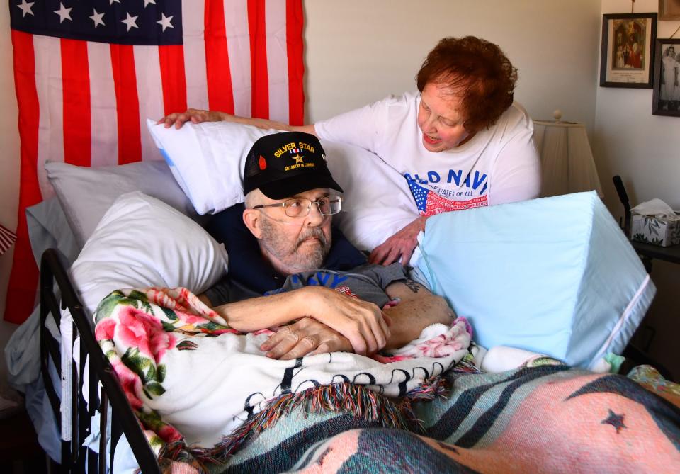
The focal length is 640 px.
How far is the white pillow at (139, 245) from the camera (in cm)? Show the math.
Opposite edges: (69, 270), (227, 270)
True size ≈ 36.0 cm
Size in the image = 227 − 69 = 158 px
Distance = focal length × true size ÷ size in the image = 640 × 36.0 ÷ 158 = 145.8 cm
